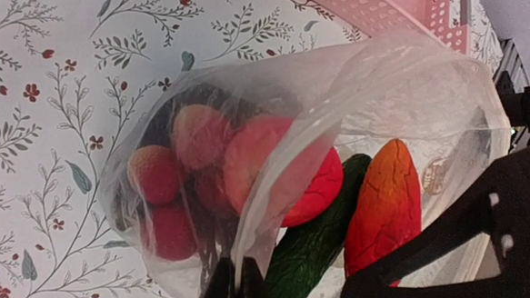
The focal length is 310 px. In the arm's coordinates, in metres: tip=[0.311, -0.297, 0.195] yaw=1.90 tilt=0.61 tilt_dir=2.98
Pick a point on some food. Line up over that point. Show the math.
Food: at (308, 248)
Where the gripper would land: (173, 185)
Offset right in the image ~ 0.054 m
Offset up in the image ~ -0.015 m
Image right, in the arm's axes = (cos(yaw), sin(yaw)) = (cos(1.90), sin(1.90)) = (-0.323, 0.946)
Image up, in the arm's axes = (-sin(yaw), cos(yaw)) = (-0.946, -0.323)
Move = offset right * image right + offset up * image up = 0.054 * (-0.323, 0.946) + (-0.015) * (-0.946, -0.323) = (-0.003, 0.056) m
New position = tip + move = (0.311, -0.297) + (-0.003, 0.056) = (0.308, -0.241) m
Distance to move = sqrt((-0.003)**2 + 0.056**2) = 0.056 m
Lined up already (within 0.02 m)? 0.056 >= 0.02, so no
